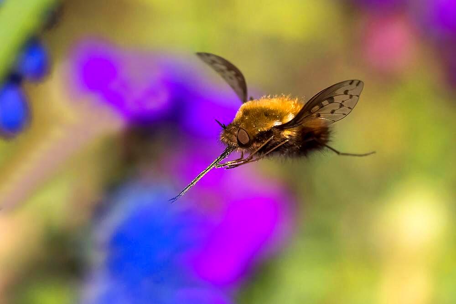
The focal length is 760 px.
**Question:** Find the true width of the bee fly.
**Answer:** 0.9 cm.

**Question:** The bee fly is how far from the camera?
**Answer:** 6.5 cm.

